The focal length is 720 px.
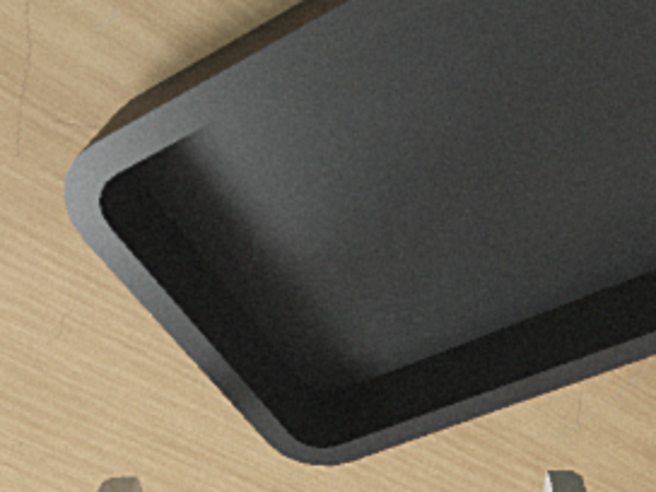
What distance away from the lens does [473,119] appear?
122 mm

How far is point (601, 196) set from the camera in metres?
0.128

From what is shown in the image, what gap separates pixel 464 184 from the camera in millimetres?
129

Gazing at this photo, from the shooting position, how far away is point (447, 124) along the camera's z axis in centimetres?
12.3

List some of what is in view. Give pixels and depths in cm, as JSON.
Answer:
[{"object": "tray", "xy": [546, 136], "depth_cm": 12.3}]

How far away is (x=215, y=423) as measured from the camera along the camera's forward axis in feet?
0.565

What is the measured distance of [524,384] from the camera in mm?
131
